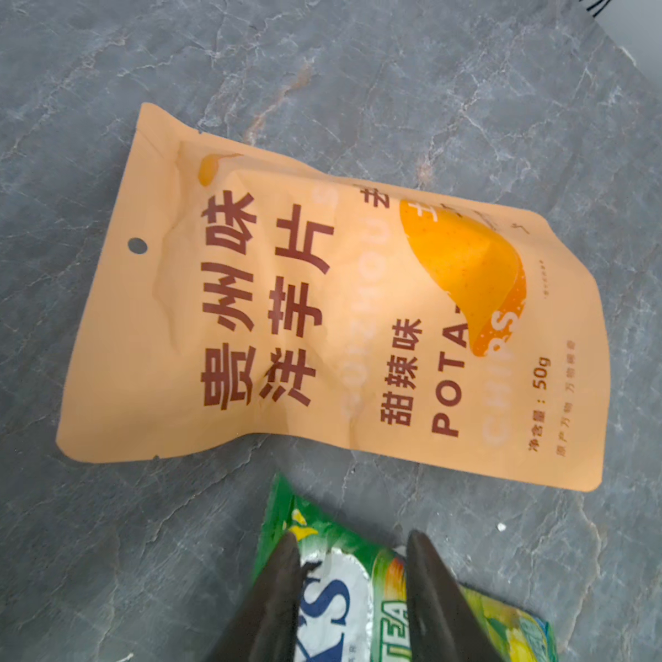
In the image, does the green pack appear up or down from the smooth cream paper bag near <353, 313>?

down

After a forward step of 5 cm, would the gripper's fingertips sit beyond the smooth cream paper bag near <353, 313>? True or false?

false

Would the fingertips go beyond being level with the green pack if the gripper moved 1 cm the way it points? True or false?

false

